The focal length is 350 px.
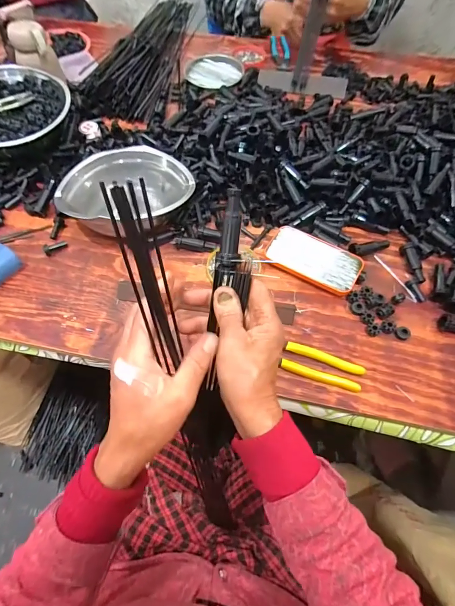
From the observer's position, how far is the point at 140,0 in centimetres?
159.5

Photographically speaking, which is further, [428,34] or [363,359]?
[428,34]

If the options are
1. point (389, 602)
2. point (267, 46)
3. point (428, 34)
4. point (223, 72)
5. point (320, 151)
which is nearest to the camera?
point (389, 602)

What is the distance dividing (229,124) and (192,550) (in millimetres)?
696

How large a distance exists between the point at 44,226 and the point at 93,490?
49.9cm

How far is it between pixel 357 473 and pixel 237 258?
1.016 metres

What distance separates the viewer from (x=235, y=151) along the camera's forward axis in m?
0.655

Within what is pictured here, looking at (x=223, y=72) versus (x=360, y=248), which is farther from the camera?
(x=223, y=72)

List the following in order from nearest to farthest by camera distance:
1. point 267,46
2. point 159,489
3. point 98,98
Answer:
1. point 159,489
2. point 98,98
3. point 267,46

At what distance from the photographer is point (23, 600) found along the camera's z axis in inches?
10.34

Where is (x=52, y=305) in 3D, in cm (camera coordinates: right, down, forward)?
(-27.1, 0.5, 53.1)

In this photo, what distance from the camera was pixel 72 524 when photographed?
267 millimetres

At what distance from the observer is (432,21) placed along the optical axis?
5.131 ft

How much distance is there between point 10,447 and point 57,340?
85.2 centimetres

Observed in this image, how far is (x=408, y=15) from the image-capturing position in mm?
1581

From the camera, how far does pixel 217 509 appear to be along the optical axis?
0.521 meters

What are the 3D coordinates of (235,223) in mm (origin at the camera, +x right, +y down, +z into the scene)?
(6, -72, 327)

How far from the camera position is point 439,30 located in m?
1.574

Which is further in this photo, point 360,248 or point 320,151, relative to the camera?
point 320,151

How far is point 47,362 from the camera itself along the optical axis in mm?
1040

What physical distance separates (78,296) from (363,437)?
38.70 inches

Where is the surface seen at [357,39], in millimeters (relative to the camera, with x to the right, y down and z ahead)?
(337, -684, 972)

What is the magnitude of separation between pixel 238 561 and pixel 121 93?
34.14 inches
